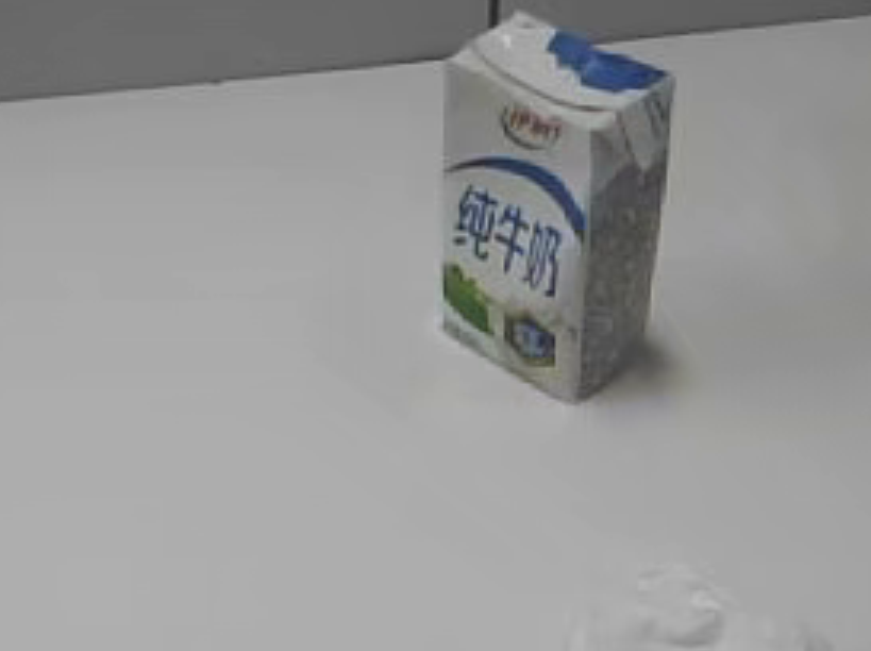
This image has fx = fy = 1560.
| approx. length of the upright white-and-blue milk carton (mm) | 109 |
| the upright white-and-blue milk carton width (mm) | 68 |
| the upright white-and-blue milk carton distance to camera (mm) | 463 |
